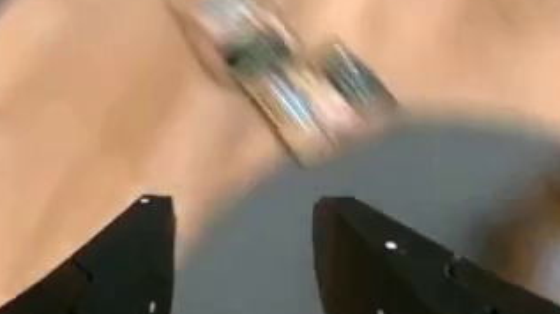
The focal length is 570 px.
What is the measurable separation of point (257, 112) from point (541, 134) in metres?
0.17

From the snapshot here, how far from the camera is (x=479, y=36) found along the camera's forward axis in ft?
1.30

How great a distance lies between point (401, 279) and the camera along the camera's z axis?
0.08 metres

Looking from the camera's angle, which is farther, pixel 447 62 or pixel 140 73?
pixel 447 62

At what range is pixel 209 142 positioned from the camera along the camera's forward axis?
12.27 inches

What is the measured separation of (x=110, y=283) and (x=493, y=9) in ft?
1.31

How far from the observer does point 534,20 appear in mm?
416

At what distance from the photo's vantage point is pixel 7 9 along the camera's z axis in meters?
0.33

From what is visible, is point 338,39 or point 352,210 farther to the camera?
point 338,39

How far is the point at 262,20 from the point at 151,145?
0.387 ft

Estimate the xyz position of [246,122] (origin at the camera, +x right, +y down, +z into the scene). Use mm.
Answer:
(-20, -19, 323)

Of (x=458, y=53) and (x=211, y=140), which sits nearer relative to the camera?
(x=211, y=140)

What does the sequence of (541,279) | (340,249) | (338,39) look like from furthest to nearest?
(338,39) → (541,279) → (340,249)

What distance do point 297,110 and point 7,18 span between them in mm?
186

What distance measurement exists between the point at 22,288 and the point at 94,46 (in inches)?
5.91

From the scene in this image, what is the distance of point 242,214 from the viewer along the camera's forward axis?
11.39 inches

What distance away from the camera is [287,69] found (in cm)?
34.8

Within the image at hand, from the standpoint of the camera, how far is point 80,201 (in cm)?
27.7

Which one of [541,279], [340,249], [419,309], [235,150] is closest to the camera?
[419,309]

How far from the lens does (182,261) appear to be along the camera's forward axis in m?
0.27

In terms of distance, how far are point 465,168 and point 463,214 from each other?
30 mm

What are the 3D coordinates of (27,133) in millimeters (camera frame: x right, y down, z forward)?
(-135, -12, 292)

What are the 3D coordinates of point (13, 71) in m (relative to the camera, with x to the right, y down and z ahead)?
(-0.153, -0.049, 0.310)
